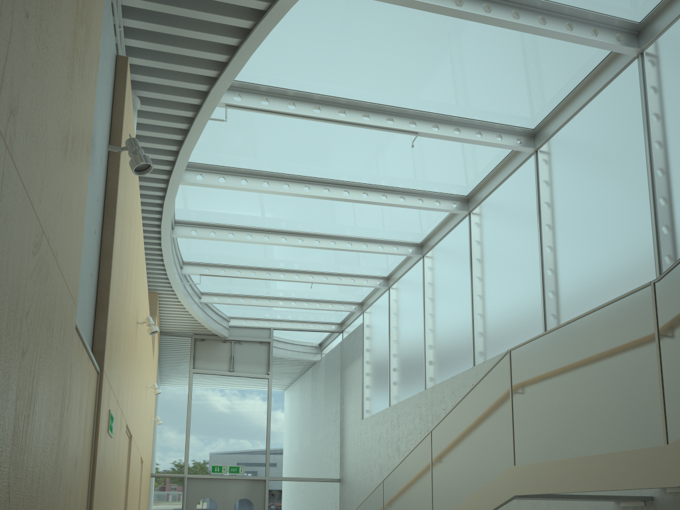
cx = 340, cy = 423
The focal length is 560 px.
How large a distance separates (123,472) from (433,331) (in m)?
6.22

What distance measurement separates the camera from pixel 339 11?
5.28 metres

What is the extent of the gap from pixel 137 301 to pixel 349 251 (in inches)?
211

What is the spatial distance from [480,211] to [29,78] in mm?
8126

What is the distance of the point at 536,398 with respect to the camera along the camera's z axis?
14.7 ft

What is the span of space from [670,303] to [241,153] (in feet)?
19.6

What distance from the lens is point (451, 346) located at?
9.30m

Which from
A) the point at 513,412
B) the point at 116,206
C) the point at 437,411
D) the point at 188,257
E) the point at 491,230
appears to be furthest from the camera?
the point at 188,257

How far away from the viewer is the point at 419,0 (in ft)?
16.2

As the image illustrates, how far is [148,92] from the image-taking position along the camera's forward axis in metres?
5.53

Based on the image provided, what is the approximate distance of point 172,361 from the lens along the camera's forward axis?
1397cm

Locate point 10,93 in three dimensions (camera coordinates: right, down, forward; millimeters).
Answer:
(-748, -750, 1280)

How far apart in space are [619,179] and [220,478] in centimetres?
1066

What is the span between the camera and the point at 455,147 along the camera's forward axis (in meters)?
7.56

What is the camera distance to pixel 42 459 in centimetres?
183

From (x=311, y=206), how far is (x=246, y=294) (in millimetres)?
4293

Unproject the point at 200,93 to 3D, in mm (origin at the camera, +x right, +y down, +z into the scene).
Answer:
(-1398, -3323, 5670)

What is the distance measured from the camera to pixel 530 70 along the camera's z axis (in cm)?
618

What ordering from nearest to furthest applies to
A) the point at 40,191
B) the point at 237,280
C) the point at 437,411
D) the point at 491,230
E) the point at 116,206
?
the point at 40,191 → the point at 116,206 → the point at 491,230 → the point at 437,411 → the point at 237,280

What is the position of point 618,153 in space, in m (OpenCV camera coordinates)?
(2.93, -2.84, 5.93)

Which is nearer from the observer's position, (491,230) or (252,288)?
(491,230)

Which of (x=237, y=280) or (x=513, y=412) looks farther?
(x=237, y=280)
